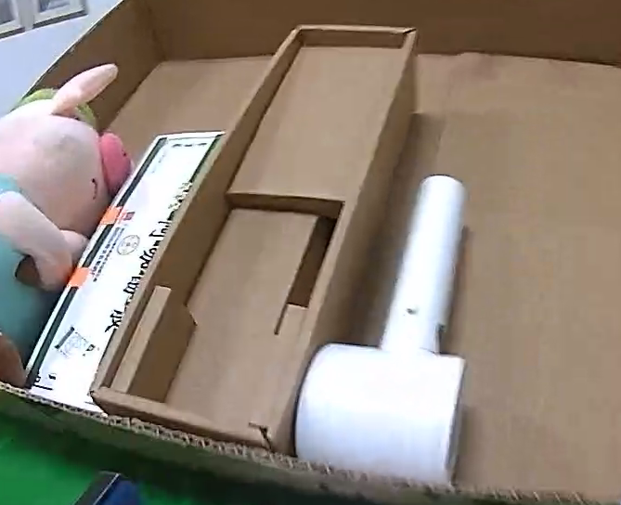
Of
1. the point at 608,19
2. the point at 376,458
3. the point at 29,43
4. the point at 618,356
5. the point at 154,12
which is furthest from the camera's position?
the point at 29,43

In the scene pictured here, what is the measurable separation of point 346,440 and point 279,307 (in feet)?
0.254

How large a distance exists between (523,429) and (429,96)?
0.232 metres

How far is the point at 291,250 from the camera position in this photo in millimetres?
265

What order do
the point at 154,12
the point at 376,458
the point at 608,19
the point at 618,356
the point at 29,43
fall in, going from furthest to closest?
the point at 29,43 > the point at 154,12 > the point at 608,19 > the point at 618,356 > the point at 376,458

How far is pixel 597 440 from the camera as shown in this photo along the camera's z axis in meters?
0.199

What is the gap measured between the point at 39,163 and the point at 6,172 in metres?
0.019

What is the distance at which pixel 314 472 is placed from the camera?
16.5 centimetres

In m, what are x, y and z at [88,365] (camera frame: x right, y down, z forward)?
(-0.101, 0.049, 0.241)

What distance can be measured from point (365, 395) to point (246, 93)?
282 millimetres

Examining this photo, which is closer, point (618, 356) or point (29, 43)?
point (618, 356)

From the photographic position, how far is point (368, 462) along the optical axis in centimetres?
18.3

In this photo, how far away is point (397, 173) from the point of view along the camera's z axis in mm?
319

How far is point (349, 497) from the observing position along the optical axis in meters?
0.184

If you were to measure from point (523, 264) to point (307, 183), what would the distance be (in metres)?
0.112

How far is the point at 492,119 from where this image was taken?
33.7 centimetres

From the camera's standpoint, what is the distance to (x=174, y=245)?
25.1cm

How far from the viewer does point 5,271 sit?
9.92 inches

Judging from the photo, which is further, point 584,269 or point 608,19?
point 608,19

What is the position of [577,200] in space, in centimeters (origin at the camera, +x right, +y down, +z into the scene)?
(14.3, -3.0, 28.2)

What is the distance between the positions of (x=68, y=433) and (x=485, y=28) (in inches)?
14.58

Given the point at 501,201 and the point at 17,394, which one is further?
the point at 501,201

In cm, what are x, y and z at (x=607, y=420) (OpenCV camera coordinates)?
(12.1, 6.8, 20.4)
